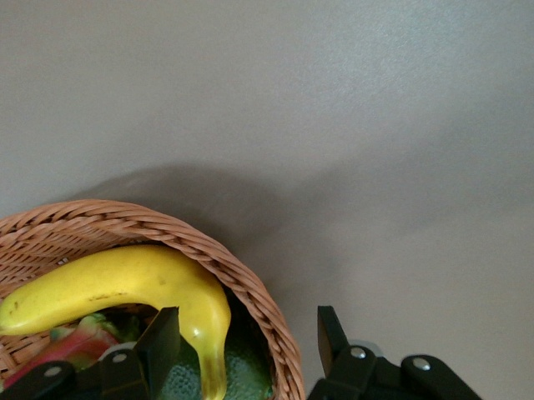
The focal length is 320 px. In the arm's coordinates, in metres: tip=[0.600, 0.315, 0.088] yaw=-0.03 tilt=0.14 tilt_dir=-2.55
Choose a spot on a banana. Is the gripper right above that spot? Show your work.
Banana: pixel (154, 275)
Spot straight below the gripper: (254, 297)
Error right in the image ≈ -0.063 m
Error up in the image ≈ 0.008 m
Image right, in the arm's axes = (cos(yaw), sin(yaw)) = (cos(-0.03), sin(-0.03)) = (1.000, -0.030)
Image up, in the arm's axes = (-sin(yaw), cos(yaw)) = (0.030, 1.000)
Move = error right × image right + error up × image up = -0.063 × (1.000, -0.030) + 0.008 × (0.030, 1.000) = (-0.063, 0.010) m
New position = tip + move = (0.600, 0.315) + (-0.063, 0.010) = (0.537, 0.325) m
Length of the move = √((-0.063)² + 0.010²) = 0.064 m
Lined up (within 0.02 m)? 0.064 ≥ 0.02, so no
